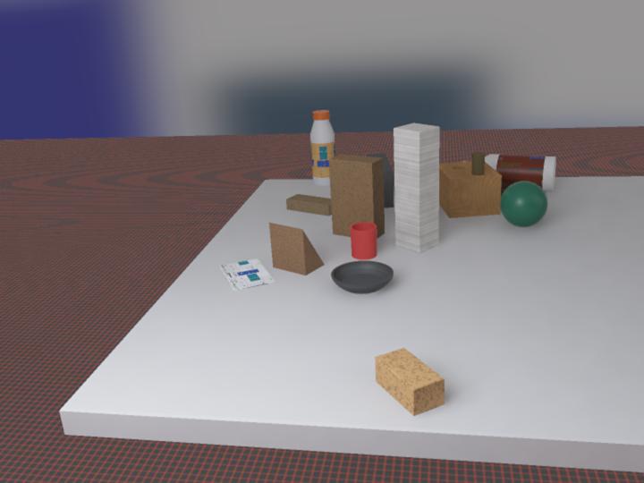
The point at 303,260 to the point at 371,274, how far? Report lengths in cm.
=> 8.8
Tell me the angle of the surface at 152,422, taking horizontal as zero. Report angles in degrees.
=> 90
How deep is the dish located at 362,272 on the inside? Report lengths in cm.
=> 1.3
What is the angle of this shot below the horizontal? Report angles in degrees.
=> 21
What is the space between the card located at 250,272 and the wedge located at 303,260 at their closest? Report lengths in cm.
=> 1.1
